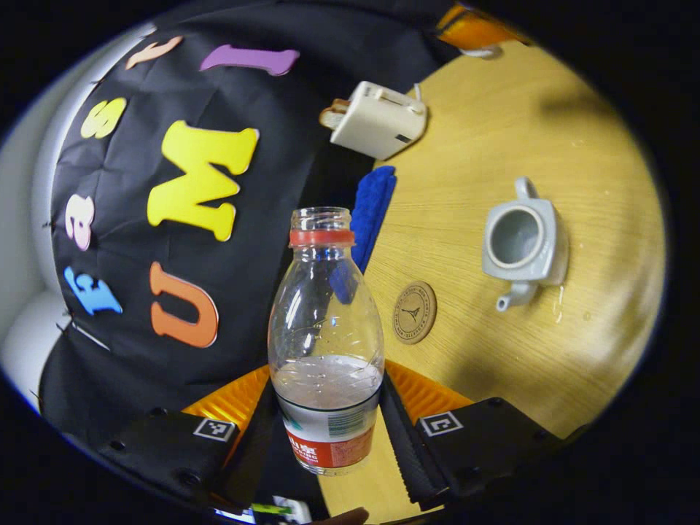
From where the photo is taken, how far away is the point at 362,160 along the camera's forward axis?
56.8 cm

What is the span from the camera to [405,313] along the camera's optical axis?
30.5 cm

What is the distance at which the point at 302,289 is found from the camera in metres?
0.096

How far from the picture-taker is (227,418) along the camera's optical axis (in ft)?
0.212

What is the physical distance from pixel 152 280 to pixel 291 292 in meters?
0.754

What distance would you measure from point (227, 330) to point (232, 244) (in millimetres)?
306

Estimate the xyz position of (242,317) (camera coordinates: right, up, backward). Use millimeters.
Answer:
(-315, -185, -610)

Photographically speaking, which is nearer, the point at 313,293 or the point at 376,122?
the point at 313,293

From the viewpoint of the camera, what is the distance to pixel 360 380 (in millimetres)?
94

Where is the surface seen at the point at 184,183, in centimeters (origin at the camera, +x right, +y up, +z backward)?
(-44.1, 24.8, -47.0)

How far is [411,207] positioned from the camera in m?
0.377

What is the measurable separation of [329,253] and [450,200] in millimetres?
258

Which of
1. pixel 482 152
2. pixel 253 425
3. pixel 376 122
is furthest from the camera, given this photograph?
pixel 376 122

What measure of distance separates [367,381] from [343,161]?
0.585 m

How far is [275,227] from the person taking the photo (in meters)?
0.558

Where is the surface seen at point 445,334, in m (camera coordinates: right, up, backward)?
(0.108, -0.090, -0.230)

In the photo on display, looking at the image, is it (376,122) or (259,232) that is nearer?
(376,122)

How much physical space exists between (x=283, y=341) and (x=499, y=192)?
26.7 centimetres

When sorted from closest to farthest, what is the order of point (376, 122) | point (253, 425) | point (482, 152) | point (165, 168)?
point (253, 425)
point (482, 152)
point (376, 122)
point (165, 168)

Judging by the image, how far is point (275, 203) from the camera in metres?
0.541

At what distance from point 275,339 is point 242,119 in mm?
634

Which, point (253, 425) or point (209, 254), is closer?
point (253, 425)

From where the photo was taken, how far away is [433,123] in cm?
36.2
